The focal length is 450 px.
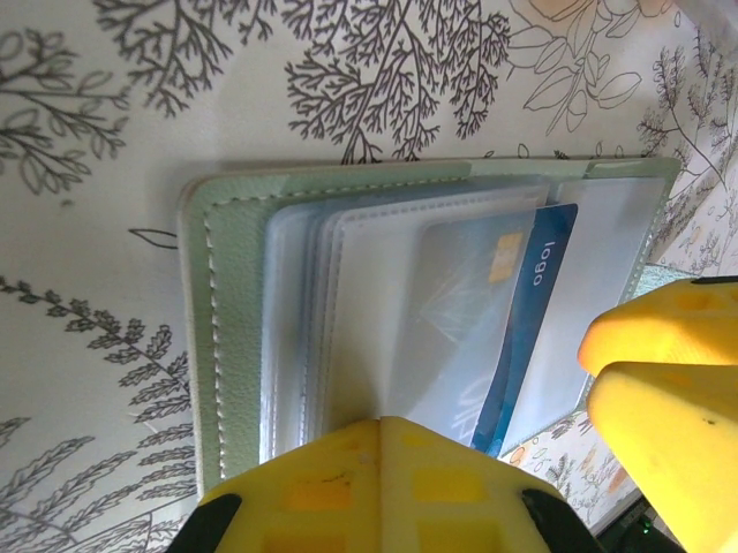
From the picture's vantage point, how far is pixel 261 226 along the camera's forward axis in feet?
0.220

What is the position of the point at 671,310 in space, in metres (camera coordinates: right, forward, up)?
(0.078, 0.116, -0.009)

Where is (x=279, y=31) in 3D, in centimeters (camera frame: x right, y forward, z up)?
(-1.3, 6.2, 3.4)

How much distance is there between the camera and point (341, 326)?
7.6 cm

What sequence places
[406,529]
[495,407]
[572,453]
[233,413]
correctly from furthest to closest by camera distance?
[572,453] → [495,407] → [233,413] → [406,529]

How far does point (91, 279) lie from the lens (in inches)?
2.37

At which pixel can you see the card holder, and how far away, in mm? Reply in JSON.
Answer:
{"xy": [232, 347], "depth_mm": 72}

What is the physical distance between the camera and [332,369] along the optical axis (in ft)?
0.259

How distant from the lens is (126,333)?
0.066 m

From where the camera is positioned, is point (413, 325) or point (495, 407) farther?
point (495, 407)

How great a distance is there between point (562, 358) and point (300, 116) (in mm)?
124

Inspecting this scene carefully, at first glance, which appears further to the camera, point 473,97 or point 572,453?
point 572,453

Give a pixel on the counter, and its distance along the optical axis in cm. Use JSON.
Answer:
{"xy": [117, 115], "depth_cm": 5.4}

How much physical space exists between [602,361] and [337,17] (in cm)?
10.9

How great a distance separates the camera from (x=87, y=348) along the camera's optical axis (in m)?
0.064

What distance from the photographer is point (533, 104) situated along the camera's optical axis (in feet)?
0.328

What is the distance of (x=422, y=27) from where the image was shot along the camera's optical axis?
0.075 m
